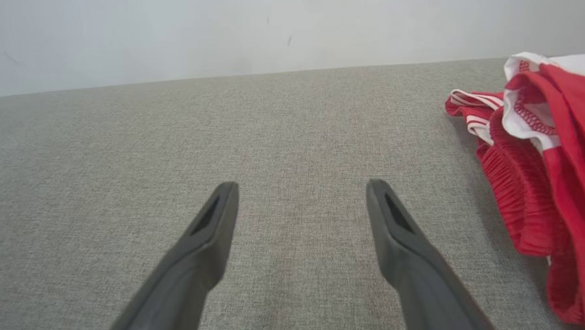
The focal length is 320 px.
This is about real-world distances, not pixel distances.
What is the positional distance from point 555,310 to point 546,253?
0.027m

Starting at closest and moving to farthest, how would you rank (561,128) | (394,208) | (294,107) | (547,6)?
(394,208)
(561,128)
(294,107)
(547,6)

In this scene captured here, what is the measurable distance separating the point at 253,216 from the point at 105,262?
9.1 centimetres

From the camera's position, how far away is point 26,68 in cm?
63.6

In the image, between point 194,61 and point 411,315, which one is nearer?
point 411,315

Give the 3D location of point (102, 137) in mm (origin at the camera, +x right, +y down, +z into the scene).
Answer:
(-176, -25, 306)

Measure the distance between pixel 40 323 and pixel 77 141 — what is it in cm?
18.2

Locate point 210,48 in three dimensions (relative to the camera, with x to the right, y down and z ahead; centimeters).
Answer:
(-14.5, -20.6, 57.4)

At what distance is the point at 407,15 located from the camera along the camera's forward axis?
1.637 feet

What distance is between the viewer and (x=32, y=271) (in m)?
0.201

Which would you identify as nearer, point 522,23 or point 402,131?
point 402,131

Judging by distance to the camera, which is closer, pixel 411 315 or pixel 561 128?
pixel 411 315

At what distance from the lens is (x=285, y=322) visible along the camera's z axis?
0.157 metres

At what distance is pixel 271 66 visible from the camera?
0.581 m

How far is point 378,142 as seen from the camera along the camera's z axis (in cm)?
24.6

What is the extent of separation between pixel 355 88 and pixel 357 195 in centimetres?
16.1

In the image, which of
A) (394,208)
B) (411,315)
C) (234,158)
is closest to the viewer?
(411,315)

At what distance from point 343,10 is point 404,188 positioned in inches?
15.86

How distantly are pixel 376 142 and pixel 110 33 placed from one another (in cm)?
55.3

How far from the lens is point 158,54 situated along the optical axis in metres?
0.590

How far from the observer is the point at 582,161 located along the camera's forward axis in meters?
0.117

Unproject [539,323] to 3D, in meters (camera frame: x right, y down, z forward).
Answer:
(0.111, 0.072, 0.137)

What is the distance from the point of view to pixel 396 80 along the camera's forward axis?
34.0 centimetres
